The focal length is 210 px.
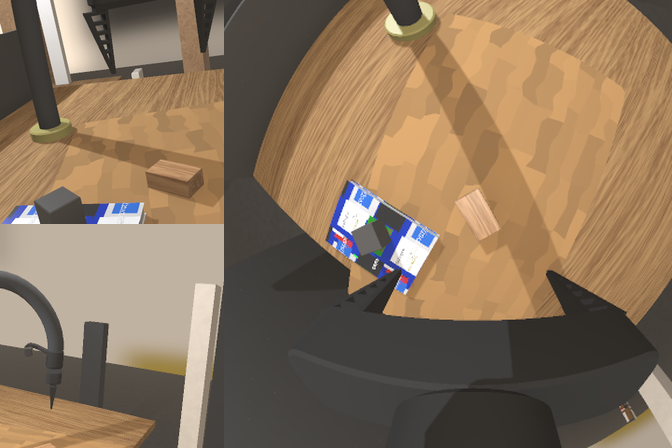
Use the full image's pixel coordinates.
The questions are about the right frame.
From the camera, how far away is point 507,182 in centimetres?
30.0

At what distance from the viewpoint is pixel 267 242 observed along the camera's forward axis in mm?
1363

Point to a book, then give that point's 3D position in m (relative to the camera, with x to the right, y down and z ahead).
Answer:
(399, 230), at (-0.074, 0.010, 0.321)

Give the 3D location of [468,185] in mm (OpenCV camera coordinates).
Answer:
(29, -57, 308)

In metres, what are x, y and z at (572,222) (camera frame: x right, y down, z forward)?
(0.196, -0.003, 0.298)

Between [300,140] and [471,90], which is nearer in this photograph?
[471,90]

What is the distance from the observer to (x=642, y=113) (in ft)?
0.762

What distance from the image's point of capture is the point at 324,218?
35.5cm

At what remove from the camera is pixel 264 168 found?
1.170 ft

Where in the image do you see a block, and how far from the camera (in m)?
(477,214), 0.291 m

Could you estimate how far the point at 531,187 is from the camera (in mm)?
296

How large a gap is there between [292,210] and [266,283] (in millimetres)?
316

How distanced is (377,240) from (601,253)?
1.199 feet

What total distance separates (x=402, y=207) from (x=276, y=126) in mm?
365

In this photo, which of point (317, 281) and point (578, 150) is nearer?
point (578, 150)

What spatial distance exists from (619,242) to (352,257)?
0.474 metres

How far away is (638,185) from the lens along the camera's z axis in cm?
26.4

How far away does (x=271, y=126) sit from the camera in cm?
33.3

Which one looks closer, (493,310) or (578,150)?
(578,150)
